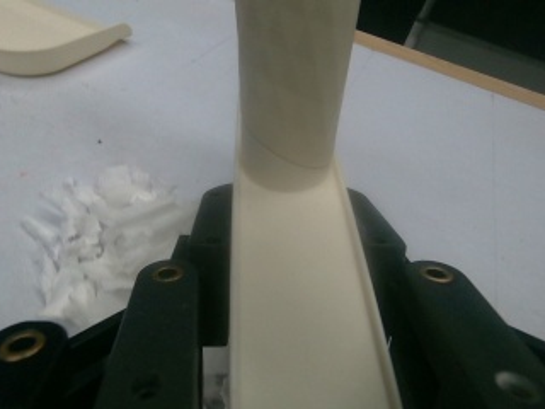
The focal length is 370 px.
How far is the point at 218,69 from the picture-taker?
0.967 ft

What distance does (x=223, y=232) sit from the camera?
8.6cm

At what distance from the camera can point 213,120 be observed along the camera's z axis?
0.245m

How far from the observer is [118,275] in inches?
5.92

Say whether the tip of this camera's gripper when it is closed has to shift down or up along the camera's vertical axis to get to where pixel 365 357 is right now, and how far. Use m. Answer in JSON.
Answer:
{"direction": "down", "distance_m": 0.021}

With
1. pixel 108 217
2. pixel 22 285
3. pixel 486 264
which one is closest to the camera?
pixel 22 285

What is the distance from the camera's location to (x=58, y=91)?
0.767ft

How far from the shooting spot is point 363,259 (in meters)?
0.080

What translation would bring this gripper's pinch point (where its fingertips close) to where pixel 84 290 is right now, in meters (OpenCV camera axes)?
(-0.077, 0.028, 0.030)

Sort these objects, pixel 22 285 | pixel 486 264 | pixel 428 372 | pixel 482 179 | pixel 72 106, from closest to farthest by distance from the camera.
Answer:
pixel 428 372, pixel 22 285, pixel 486 264, pixel 72 106, pixel 482 179

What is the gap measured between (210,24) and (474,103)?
253mm

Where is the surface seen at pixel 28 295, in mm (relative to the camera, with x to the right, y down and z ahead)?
(-97, 36, 140)

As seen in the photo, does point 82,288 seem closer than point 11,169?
Yes

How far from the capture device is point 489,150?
0.947 ft

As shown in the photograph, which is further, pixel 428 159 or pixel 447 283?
pixel 428 159

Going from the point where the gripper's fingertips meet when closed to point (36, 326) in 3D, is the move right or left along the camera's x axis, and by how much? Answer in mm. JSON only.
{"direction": "left", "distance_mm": 42}

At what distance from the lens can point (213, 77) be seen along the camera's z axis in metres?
0.284

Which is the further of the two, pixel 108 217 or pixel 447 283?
pixel 108 217

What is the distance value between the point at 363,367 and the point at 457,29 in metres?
1.684

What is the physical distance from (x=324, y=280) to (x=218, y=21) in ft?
1.146

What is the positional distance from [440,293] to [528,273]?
0.177m

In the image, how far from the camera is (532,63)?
4.613 feet

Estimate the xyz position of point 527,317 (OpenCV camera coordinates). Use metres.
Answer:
(0.123, 0.055, 0.186)

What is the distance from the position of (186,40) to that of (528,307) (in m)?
0.310

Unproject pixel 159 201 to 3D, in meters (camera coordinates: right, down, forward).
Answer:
(-0.057, -0.001, 0.181)

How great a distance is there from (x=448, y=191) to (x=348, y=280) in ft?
0.633

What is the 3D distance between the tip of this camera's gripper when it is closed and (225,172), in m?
0.107
